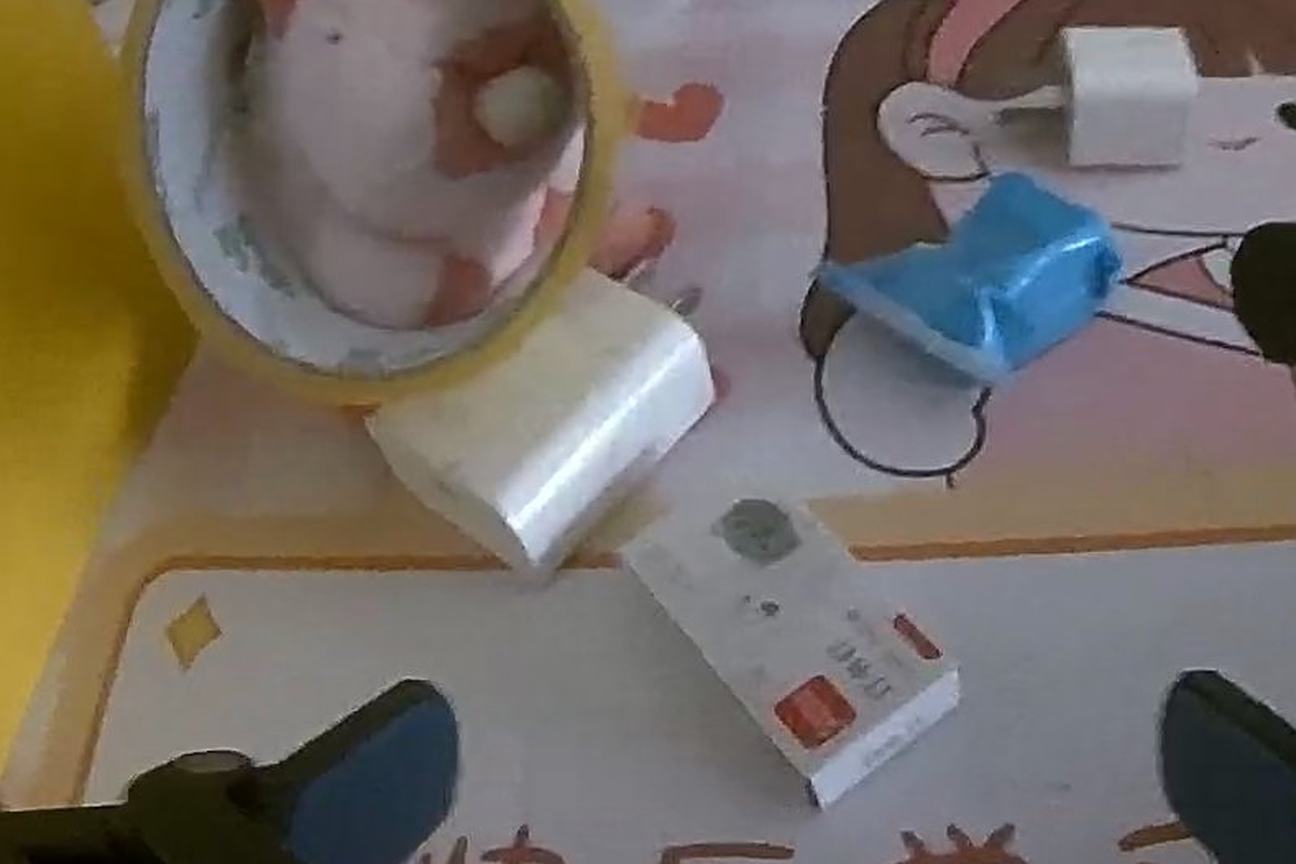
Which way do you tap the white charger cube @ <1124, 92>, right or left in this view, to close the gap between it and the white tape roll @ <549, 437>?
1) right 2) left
2
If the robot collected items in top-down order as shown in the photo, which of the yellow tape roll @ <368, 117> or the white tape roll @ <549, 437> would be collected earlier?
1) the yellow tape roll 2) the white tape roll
1
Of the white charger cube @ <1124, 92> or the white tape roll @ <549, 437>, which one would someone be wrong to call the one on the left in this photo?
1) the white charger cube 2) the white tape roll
1
